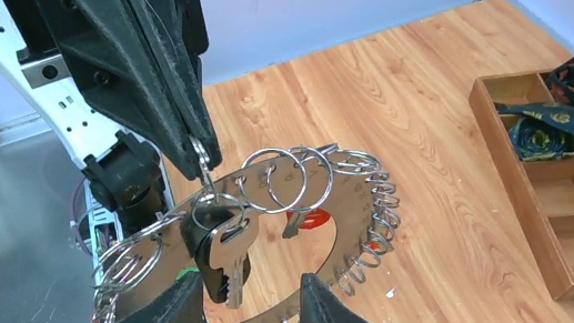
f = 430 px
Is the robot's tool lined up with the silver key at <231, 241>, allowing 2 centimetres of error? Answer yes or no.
Yes
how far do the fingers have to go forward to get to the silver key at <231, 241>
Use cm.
1.3
